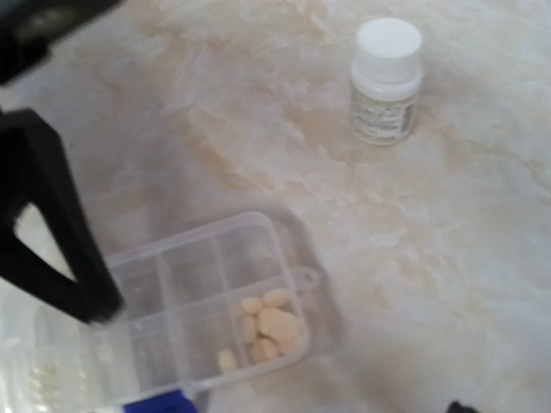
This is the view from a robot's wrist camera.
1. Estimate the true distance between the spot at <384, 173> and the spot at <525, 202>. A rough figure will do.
0.07 m
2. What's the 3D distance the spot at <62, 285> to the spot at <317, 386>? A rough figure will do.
0.11 m
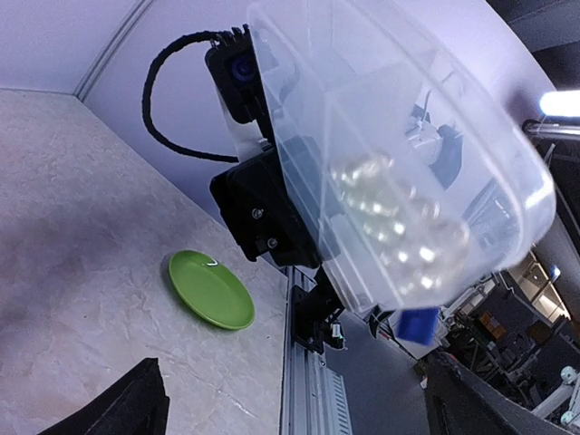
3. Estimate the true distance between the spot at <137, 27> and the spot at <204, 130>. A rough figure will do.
0.35 m
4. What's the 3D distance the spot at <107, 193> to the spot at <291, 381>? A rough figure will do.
0.41 m
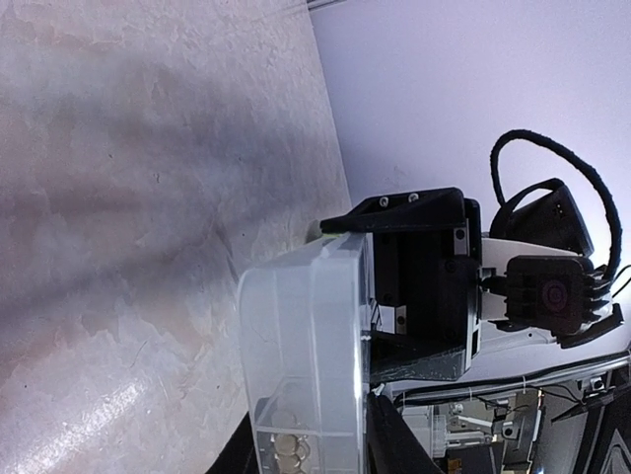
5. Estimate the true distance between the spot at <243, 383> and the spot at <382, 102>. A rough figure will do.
0.67 m
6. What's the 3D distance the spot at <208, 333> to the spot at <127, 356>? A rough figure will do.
0.07 m
